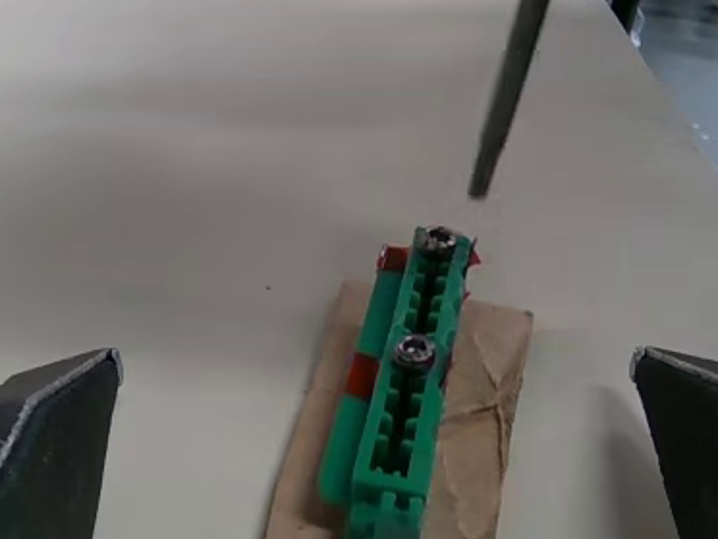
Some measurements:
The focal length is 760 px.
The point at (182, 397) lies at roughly 11 centimeters from the camera.
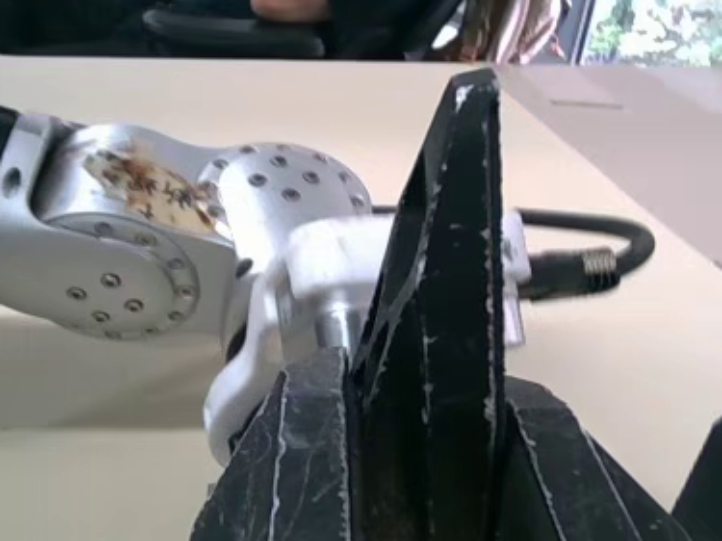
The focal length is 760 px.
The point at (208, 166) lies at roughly 24 centimeters from the camera.
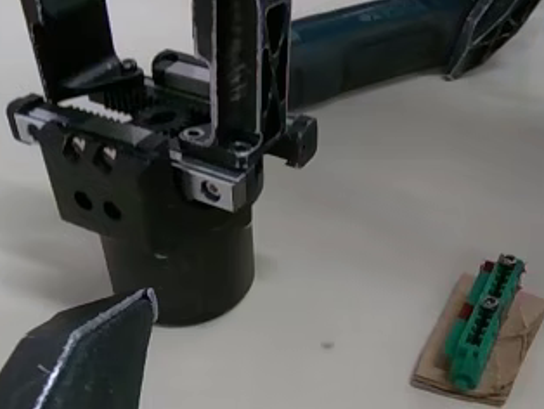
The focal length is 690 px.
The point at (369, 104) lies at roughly 33 centimeters from the camera.
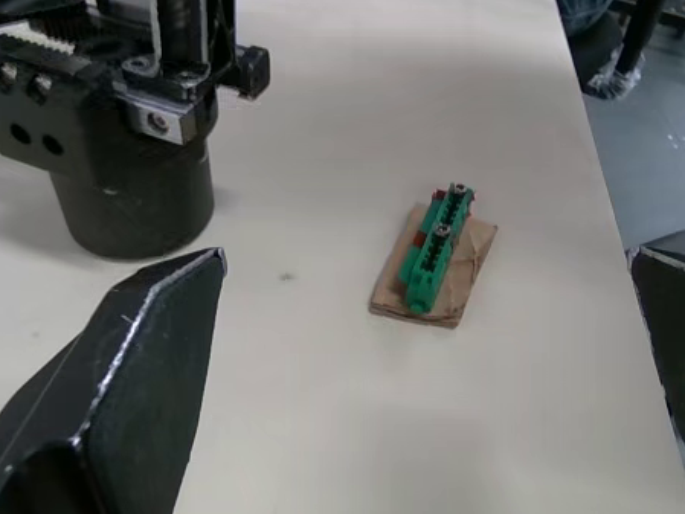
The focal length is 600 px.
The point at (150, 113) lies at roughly 15 centimeters from the camera.
